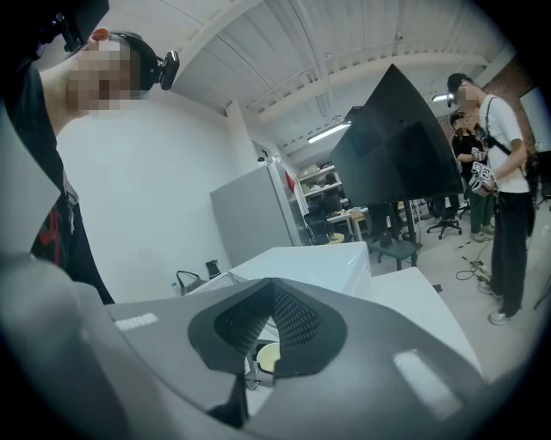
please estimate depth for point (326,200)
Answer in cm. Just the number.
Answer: 272.0
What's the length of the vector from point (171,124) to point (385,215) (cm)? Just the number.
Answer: 265.1
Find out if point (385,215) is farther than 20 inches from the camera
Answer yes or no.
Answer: Yes.
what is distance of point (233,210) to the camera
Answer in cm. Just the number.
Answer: 86.2
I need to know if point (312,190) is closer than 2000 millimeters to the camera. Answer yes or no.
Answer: No.
